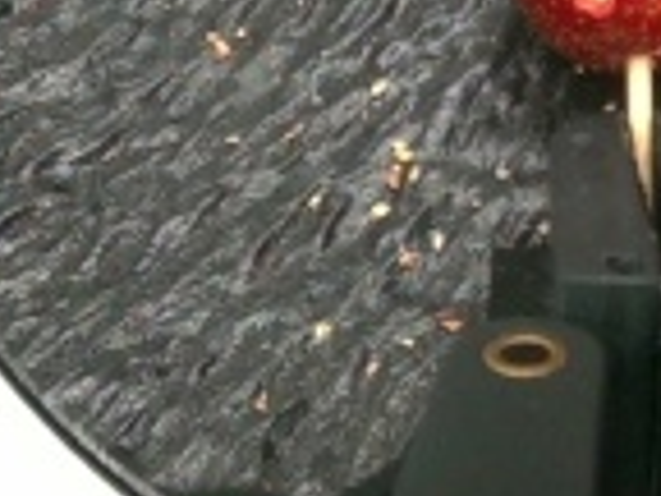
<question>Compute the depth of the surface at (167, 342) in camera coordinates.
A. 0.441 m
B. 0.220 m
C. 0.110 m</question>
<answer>C.</answer>
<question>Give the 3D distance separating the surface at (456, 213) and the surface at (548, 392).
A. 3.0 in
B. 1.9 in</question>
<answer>B.</answer>
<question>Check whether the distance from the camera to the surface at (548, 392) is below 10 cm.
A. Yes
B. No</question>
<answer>A.</answer>
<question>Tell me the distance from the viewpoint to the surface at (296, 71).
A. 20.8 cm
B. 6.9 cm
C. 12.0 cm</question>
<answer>C.</answer>
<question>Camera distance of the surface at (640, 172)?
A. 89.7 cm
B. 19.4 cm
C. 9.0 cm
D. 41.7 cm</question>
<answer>C.</answer>
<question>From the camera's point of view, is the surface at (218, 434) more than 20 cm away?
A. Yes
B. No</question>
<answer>B.</answer>
